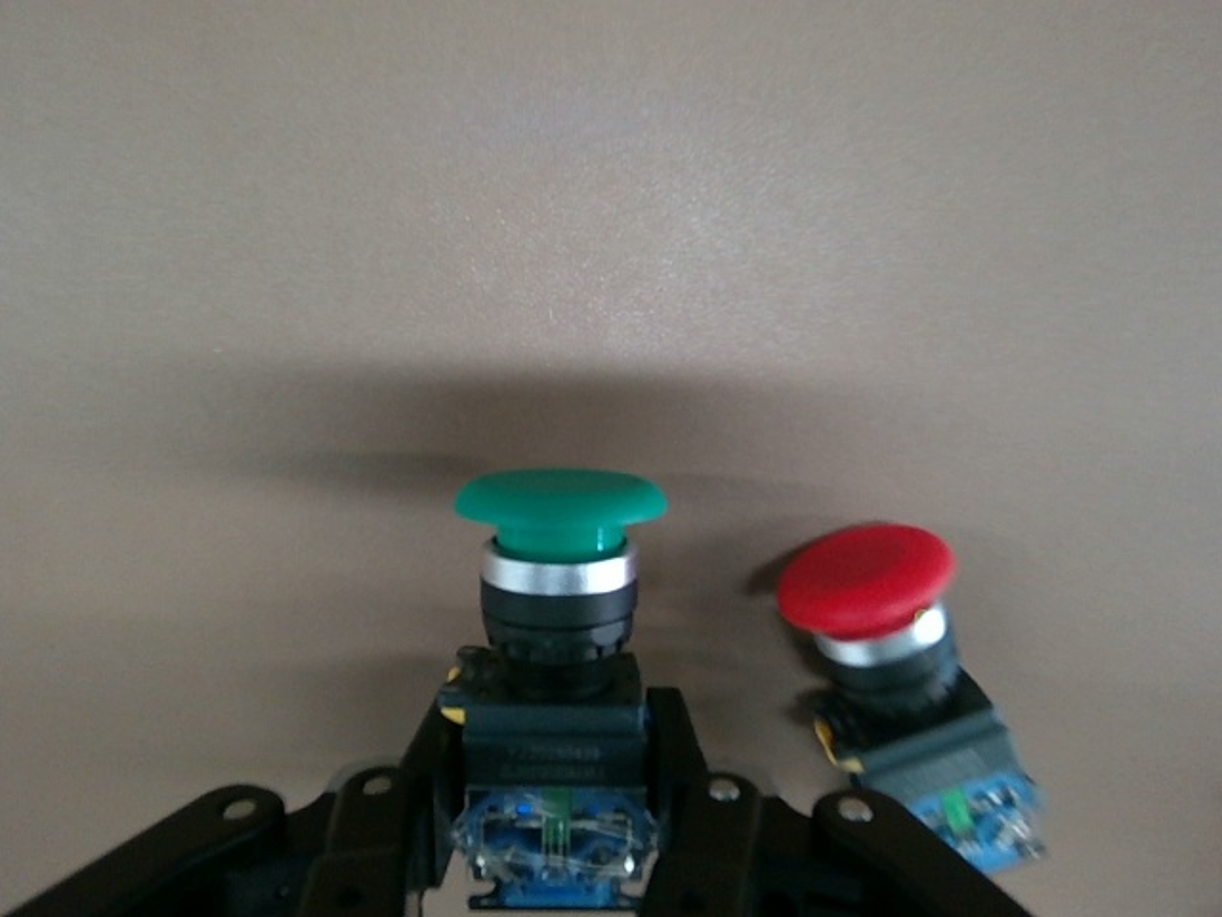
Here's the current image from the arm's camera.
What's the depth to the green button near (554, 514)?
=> 130 millimetres.
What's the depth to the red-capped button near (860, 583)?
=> 155 millimetres.
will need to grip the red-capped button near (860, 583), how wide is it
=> 35 millimetres.
